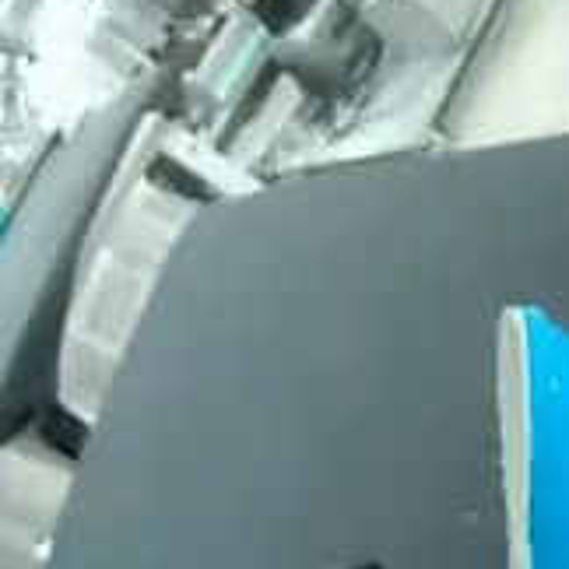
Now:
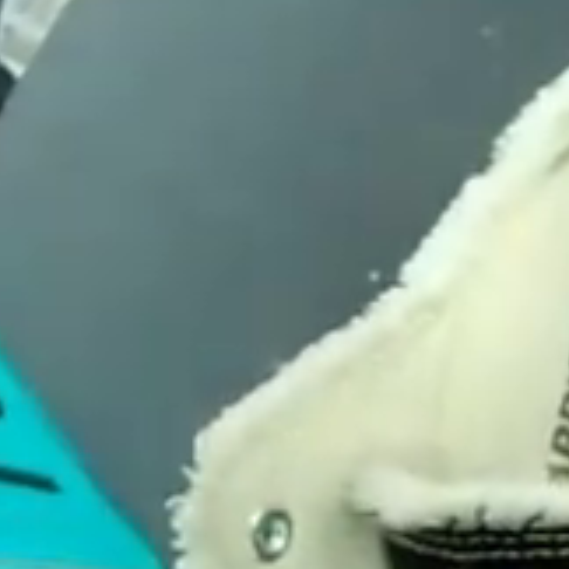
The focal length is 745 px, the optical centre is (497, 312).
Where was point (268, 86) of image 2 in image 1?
[286, 553]
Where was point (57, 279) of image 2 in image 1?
out of view
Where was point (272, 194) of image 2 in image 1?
out of view
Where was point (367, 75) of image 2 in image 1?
[370, 558]
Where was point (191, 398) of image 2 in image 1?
out of view
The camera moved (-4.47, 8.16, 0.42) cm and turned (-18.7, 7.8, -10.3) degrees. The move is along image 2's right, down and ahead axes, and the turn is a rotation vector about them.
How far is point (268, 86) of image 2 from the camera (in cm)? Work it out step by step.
Match in image 1: (286, 553)
Lens distortion: too large to triangulate
Depth ≈ 30.1 cm
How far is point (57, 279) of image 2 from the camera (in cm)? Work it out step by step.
Match in image 1: out of view, so can't triangulate
Depth ≈ 34.4 cm
